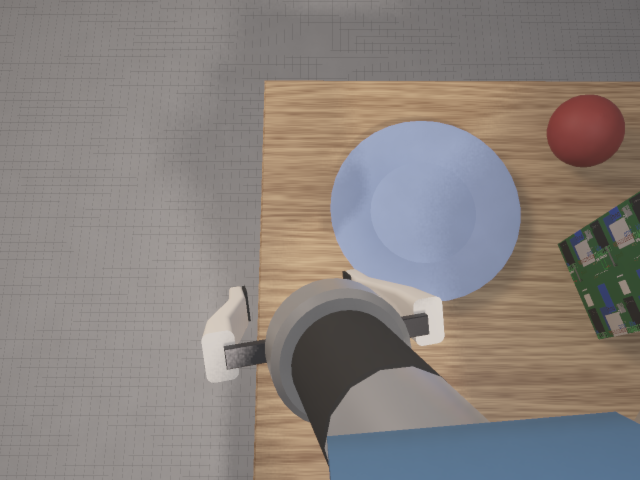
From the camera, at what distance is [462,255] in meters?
0.552

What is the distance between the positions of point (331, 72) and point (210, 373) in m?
1.129

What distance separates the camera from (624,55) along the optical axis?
1359 mm

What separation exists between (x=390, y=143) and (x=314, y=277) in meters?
0.148

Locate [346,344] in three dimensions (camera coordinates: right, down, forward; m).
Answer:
(0.011, 0.042, 0.239)

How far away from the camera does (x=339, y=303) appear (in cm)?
28.4

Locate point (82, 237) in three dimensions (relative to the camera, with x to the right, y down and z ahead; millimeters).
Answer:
(-497, -5, 1249)

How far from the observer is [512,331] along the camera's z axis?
1.773 ft

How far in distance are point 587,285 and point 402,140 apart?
21.3cm

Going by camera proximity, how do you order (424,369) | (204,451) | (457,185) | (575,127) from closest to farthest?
(424,369) < (575,127) < (457,185) < (204,451)

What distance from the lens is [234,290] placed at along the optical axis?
1.345ft

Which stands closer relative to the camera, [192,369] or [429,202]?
[429,202]

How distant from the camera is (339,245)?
0.545 metres

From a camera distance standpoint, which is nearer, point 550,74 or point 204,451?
point 204,451

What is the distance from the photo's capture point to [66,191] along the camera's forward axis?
1.275 metres

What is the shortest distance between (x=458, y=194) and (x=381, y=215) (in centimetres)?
7.7

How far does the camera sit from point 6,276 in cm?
122.8

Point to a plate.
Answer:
(426, 209)
